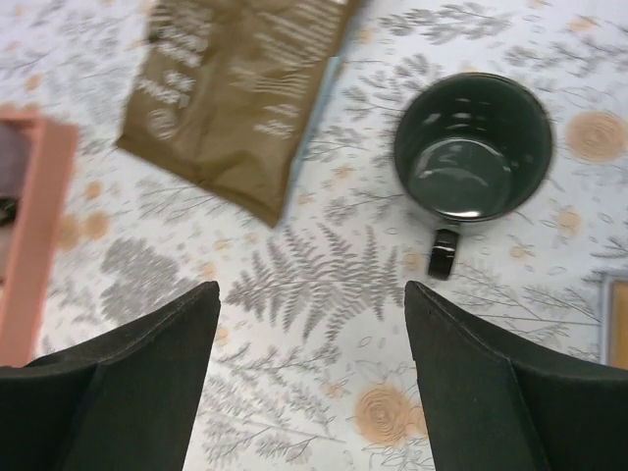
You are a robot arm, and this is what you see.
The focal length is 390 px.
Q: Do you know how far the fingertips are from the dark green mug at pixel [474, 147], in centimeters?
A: approximately 21.3 cm
